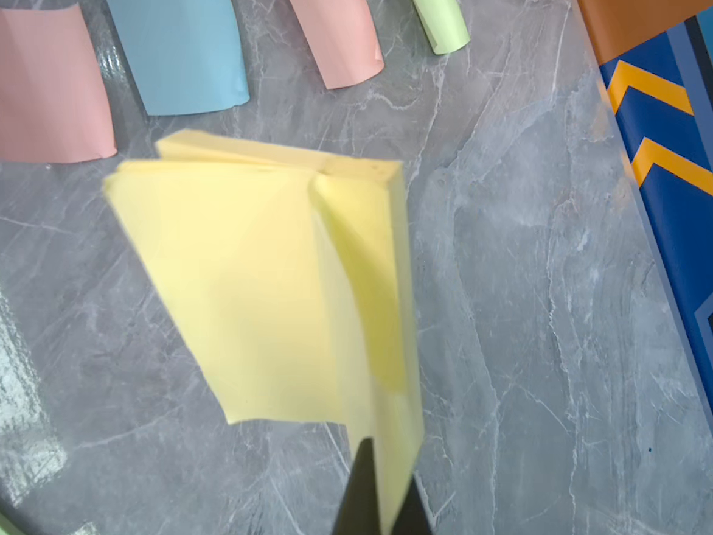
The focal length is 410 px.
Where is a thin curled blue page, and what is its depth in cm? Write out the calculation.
Position in the image: (177, 25)
Edges: (121, 45), (234, 13)
Size in the image = sqrt((234 - 121)^2 + (45 - 13)^2) = 117 px
Physical size ≈ 6.7 cm
Depth = focal length * physical size / size in the image = 410 * 6.7 / 117 = 23.5 cm
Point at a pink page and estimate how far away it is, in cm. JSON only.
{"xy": [11, 66], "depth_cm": 19.7}
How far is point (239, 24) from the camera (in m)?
0.257
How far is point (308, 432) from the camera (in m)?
0.242
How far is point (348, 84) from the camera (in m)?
0.284
